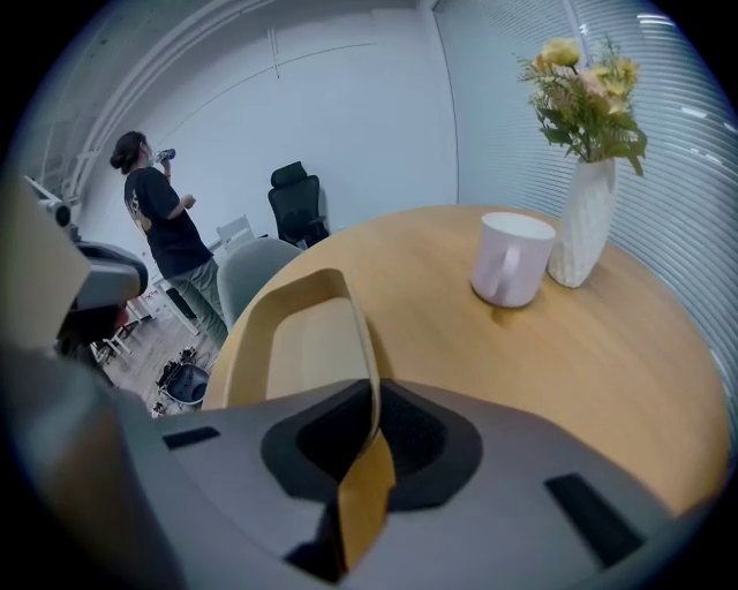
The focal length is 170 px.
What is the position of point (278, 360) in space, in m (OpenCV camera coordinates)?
(-0.092, 0.065, 0.152)

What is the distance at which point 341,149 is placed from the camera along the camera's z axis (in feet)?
4.136

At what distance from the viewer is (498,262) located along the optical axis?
6.22 inches

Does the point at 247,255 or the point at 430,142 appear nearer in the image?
the point at 247,255

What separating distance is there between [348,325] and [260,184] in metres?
1.983

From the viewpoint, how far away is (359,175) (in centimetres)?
139.9

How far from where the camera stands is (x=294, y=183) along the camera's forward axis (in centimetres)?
135.4

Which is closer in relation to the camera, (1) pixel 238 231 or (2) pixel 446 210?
(2) pixel 446 210

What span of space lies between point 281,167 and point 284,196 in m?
0.286

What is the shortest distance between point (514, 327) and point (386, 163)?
5.483ft

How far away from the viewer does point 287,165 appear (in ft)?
4.261

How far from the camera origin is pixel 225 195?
4.557ft

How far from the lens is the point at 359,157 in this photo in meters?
1.306

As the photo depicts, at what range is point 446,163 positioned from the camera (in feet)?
4.188

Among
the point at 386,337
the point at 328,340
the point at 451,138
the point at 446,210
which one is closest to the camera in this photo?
the point at 328,340

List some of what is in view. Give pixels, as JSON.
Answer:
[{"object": "person", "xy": [160, 225]}]

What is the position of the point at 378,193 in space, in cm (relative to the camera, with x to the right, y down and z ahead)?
(5.9, -94.1, 148.9)

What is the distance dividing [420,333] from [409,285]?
3.71 inches
